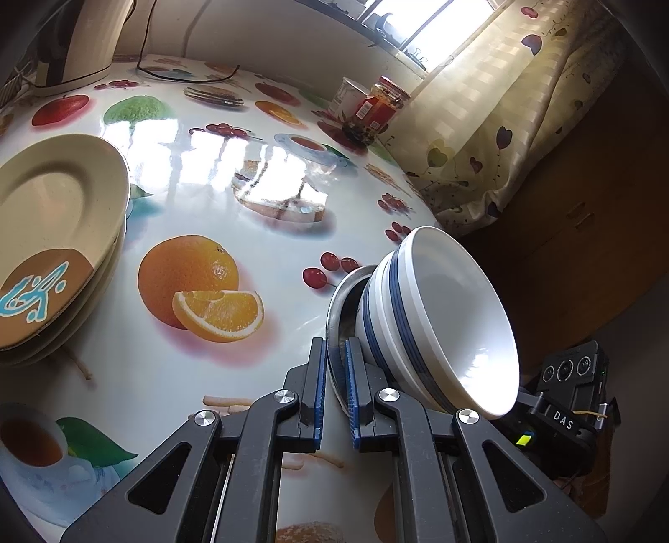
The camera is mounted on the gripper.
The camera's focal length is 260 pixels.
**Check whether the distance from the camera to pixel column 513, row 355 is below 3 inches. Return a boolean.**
false

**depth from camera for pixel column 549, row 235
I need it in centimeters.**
70.9 centimeters

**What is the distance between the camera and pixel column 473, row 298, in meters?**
0.158 meters

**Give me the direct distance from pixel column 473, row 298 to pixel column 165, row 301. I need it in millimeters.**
193 millimeters

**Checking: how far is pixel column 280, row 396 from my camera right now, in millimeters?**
77 millimeters

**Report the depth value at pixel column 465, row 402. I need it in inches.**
3.4 inches

